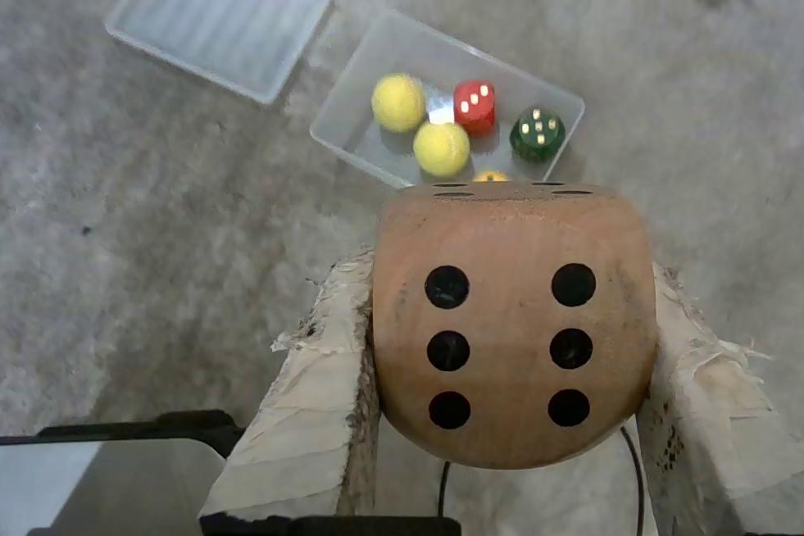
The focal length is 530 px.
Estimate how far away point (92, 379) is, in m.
0.65
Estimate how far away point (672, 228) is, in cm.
62.5
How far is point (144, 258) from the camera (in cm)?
67.0
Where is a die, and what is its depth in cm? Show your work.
Position in the image: (475, 93)
Edges: (474, 79), (474, 136)
Apparent size = 136 - 79 = 57 px
Real size ≈ 6.3 cm
Depth = focal length · real size / apparent size = 530 · 6.3 / 57 = 58.6 cm
